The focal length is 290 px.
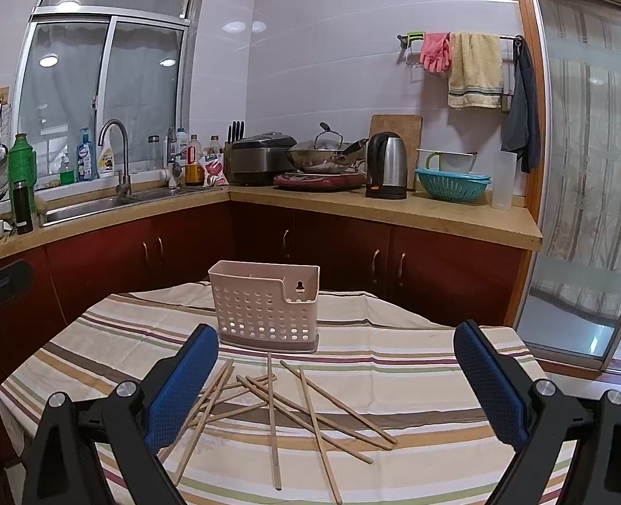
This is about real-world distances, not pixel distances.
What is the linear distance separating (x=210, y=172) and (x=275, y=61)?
0.869 meters

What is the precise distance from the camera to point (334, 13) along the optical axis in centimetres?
122.9

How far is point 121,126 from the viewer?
1048 millimetres

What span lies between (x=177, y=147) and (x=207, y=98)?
426 mm

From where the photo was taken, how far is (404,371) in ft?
1.450

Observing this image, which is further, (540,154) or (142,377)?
(540,154)

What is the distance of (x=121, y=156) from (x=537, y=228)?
1795 mm

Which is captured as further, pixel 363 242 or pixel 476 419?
pixel 363 242

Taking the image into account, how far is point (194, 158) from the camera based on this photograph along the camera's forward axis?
138.9cm

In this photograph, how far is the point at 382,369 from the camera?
0.450 meters

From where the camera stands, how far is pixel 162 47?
135.4 cm

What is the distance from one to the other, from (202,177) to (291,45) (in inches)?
38.05

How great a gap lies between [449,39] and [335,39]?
65.5 cm

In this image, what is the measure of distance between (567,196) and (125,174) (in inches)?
84.65

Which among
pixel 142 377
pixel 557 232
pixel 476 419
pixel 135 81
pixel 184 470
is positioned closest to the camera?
pixel 184 470

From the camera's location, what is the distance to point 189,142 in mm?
1398

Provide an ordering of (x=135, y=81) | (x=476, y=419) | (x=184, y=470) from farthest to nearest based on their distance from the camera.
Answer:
1. (x=135, y=81)
2. (x=476, y=419)
3. (x=184, y=470)

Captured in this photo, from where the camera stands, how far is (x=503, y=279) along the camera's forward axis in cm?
63.3

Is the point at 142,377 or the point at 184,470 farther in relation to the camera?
the point at 142,377

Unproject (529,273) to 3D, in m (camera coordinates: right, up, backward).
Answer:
(1.097, -0.115, -1.169)

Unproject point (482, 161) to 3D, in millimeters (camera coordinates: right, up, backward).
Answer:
(724, 388, -1041)

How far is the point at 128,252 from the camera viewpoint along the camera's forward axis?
2.822ft

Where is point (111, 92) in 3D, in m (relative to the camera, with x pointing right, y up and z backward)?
(-1.164, 0.889, -1.186)
